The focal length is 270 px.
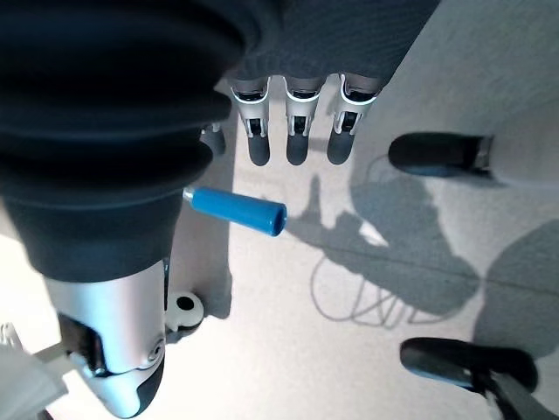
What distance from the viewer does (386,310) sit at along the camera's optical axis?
21.70 inches

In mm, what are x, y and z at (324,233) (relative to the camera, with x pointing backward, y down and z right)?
(-578, 19, 122)

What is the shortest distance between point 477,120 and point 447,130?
4.7cm

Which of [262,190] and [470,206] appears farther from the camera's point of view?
[262,190]

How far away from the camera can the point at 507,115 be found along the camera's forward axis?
46.8 cm

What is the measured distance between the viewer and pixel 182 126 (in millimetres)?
62

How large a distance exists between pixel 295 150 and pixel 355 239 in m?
0.395

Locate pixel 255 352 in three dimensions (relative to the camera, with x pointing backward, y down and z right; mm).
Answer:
(-654, 303, -26)

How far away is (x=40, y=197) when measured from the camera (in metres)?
0.062

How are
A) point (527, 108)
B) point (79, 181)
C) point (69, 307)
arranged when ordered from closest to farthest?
point (79, 181) < point (69, 307) < point (527, 108)

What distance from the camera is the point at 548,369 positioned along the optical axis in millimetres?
474

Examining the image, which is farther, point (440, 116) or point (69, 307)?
point (440, 116)

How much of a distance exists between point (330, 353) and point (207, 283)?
0.320 m

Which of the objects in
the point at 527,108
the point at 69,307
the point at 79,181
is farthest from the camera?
the point at 527,108

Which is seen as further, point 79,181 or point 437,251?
point 437,251

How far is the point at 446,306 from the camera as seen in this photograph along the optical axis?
51.7cm

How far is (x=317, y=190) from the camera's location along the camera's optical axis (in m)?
0.575

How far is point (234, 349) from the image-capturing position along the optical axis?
0.673m

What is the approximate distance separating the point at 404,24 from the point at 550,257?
58.2cm

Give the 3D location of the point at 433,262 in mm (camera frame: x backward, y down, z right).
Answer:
(-519, 73, 313)

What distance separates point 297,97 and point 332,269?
478mm

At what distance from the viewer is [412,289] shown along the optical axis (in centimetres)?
53.3

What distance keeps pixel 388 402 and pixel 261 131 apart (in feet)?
2.064
